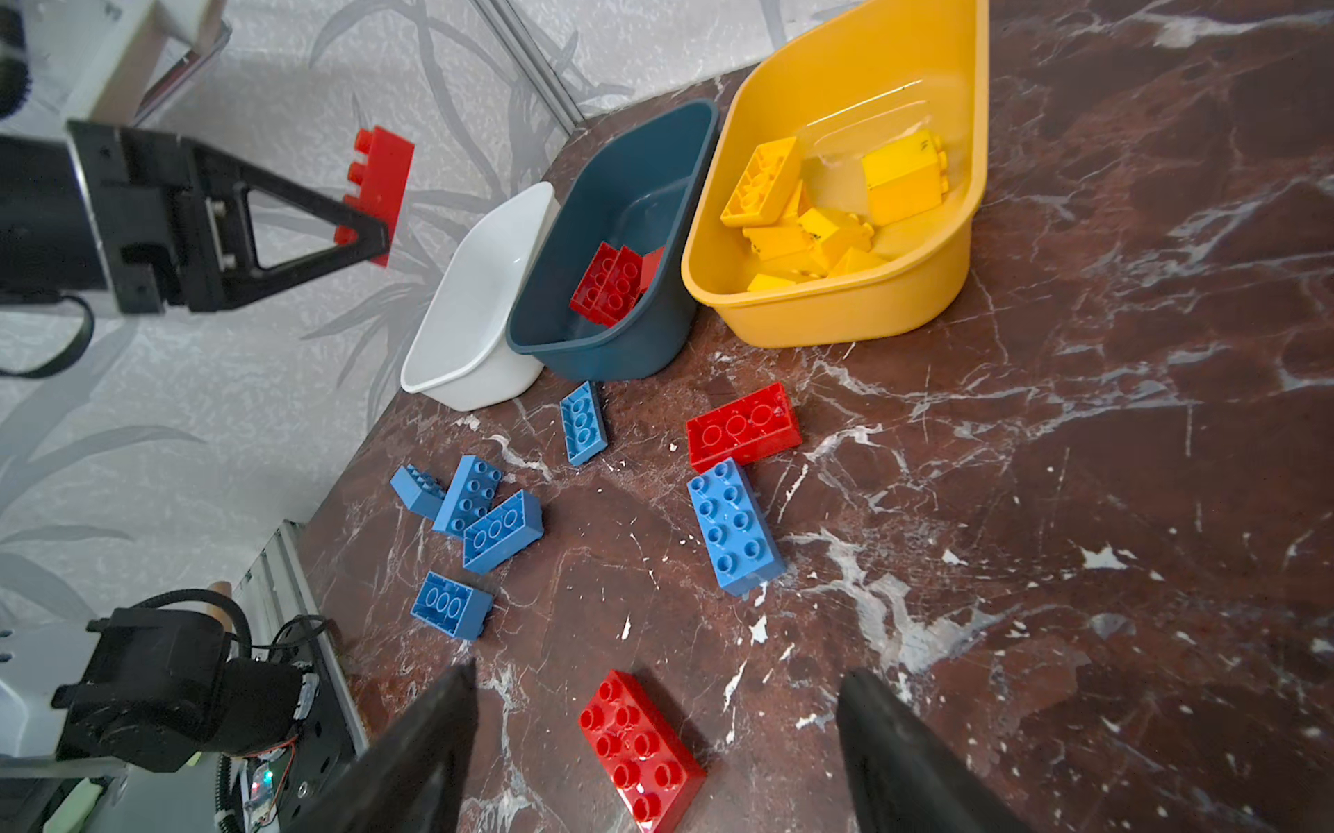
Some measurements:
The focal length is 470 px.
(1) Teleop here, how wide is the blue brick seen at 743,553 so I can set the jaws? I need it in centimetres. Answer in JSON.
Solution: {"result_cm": 3.4}
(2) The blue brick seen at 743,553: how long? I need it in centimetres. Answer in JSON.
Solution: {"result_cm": 6.4}
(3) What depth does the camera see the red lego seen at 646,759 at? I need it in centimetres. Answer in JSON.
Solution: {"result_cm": 22.3}
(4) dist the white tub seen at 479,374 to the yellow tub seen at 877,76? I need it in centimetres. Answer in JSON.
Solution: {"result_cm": 39.4}
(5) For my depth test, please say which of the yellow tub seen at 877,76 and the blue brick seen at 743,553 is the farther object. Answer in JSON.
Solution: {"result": "yellow tub"}
